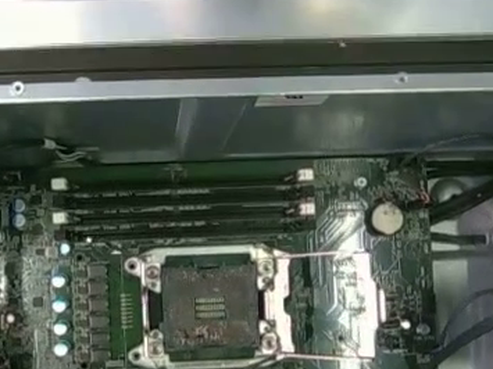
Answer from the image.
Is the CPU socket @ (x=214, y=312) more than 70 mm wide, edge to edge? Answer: Yep
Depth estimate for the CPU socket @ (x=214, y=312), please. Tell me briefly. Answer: The estimated depth of the CPU socket @ (x=214, y=312) from the camera is 34 cm.
